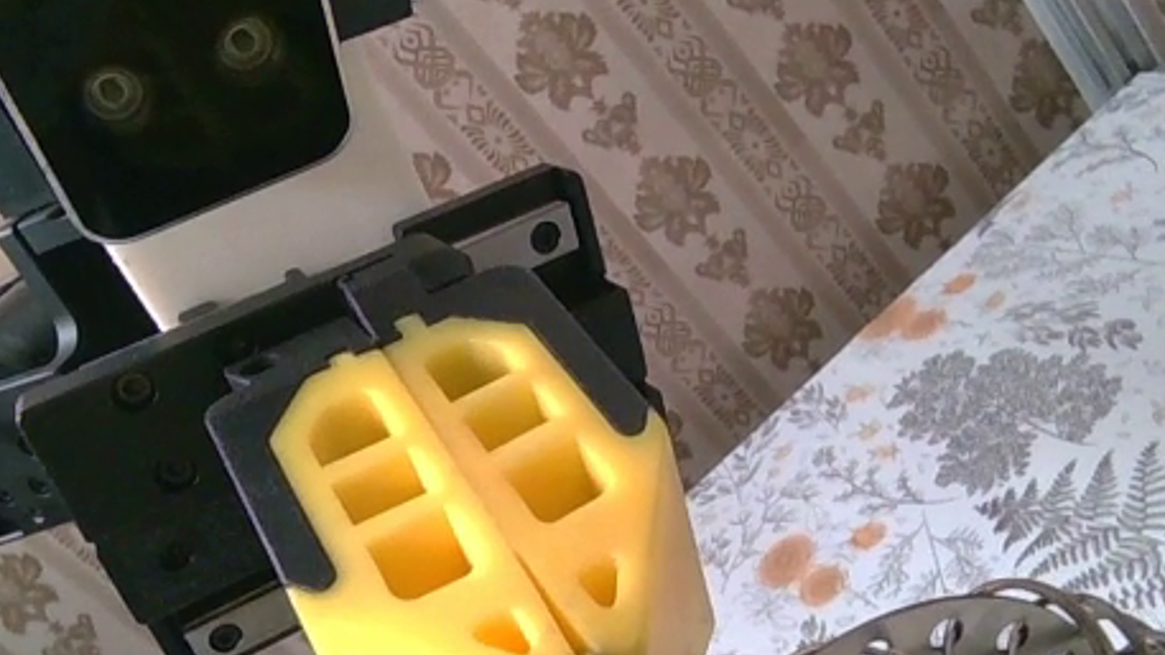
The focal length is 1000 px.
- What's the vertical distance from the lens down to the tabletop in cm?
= 37.2
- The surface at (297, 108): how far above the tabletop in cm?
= 37.5
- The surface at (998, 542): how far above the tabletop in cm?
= 0.0
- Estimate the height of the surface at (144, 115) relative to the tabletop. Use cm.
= 38.8
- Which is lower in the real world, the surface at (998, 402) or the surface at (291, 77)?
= surface at (998, 402)
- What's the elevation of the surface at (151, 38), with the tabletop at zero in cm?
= 39.3
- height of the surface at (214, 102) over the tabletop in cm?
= 38.3
